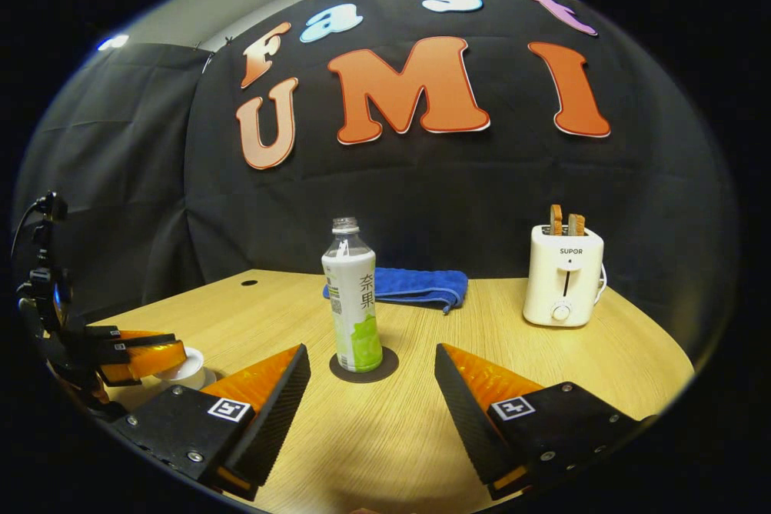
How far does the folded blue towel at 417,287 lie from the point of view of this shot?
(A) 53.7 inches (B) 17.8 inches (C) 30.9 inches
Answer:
(B)
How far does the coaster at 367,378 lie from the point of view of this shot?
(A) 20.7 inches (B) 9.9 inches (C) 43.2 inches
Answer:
(B)
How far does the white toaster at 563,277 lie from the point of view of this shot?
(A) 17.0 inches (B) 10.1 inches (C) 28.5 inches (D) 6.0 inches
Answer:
(B)
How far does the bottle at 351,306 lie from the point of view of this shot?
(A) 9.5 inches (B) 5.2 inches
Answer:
(A)
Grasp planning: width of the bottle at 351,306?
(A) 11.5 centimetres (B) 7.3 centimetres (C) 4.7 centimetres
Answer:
(C)
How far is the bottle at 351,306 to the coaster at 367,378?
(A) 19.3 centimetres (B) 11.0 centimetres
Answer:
(B)
